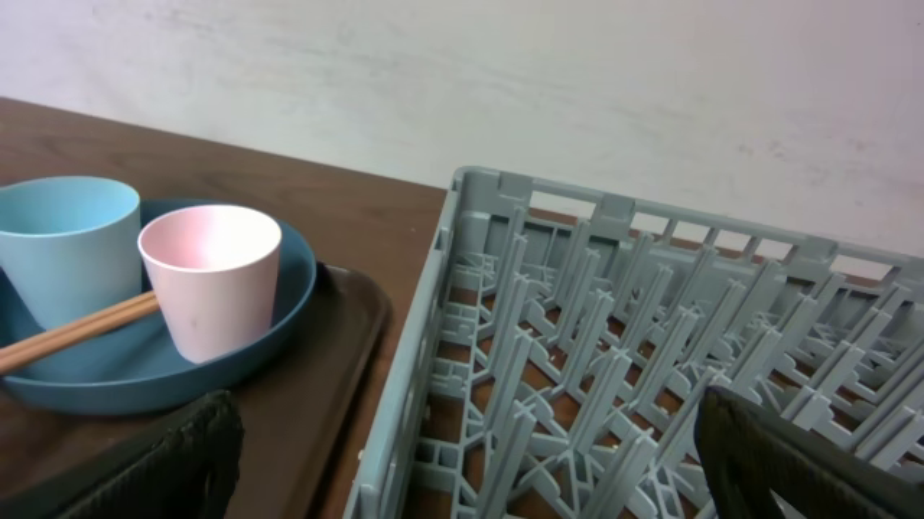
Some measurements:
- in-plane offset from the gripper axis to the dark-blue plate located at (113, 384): left 16.4 centimeters, then down 7.5 centimeters
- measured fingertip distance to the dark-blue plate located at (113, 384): 20.7 centimeters
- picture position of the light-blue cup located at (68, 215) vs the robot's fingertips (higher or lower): higher
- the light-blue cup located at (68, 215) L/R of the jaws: left
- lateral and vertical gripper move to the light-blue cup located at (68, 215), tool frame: left 24.9 centimeters, then down 2.7 centimeters
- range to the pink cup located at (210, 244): 30.3 centimeters
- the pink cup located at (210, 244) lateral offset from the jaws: left 16.2 centimeters
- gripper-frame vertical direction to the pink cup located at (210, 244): down
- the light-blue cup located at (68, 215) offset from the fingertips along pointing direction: 20.6 centimeters
